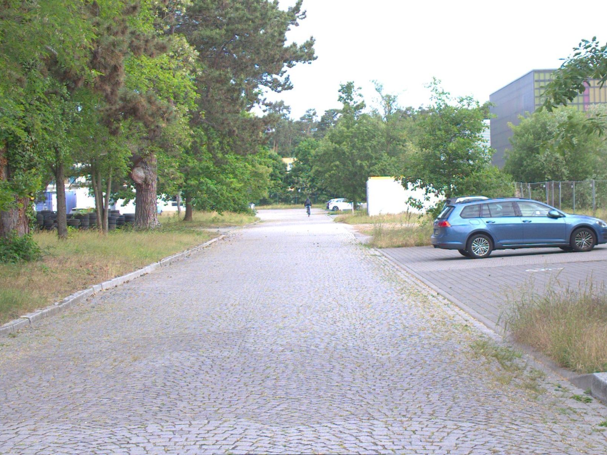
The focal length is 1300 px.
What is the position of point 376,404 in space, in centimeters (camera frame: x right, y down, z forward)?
(55, 132, 978)

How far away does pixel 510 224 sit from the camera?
3266 centimetres

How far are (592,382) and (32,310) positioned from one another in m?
9.91

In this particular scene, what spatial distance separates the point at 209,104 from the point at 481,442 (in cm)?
3923

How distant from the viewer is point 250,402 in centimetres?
983

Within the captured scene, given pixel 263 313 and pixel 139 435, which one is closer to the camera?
pixel 139 435

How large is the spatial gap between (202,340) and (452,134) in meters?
29.9

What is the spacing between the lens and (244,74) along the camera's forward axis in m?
48.3

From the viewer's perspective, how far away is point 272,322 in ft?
54.1

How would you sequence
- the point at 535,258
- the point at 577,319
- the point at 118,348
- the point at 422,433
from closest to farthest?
the point at 422,433 < the point at 577,319 < the point at 118,348 < the point at 535,258

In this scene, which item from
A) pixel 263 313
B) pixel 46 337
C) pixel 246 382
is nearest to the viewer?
pixel 246 382

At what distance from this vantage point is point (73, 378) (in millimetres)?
11548

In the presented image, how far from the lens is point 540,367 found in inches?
479

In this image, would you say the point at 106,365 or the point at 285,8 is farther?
the point at 285,8

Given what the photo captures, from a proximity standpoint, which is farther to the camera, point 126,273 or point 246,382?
point 126,273

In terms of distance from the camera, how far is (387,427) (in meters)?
8.69

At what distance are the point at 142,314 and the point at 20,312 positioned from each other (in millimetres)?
1708

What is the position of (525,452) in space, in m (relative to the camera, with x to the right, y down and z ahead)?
(1.34, 1.35, 7.85)

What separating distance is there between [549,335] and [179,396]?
4641 mm

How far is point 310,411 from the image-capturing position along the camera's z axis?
31.1ft

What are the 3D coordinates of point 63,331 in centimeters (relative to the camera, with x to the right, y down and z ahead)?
(-306, 132, 1655)

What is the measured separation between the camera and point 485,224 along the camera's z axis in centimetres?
3274

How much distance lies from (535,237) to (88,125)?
15.6m
